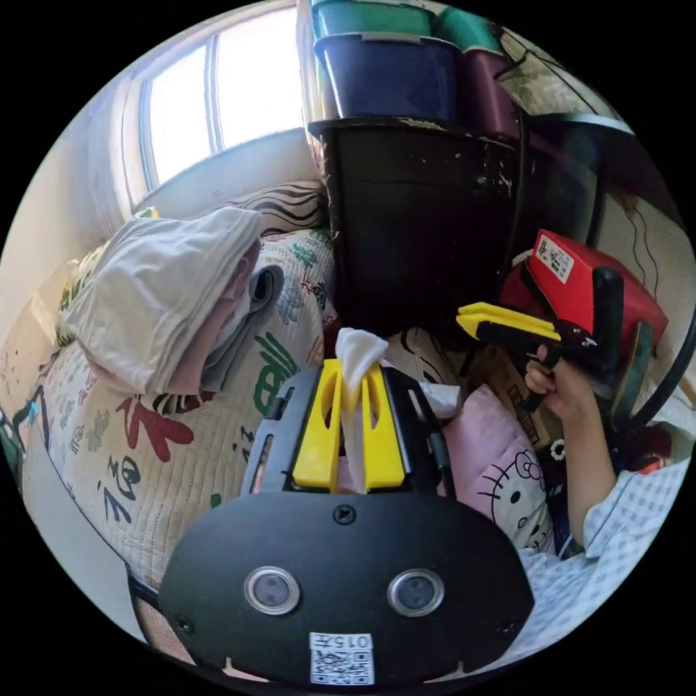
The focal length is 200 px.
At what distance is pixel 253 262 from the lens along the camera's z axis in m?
0.272
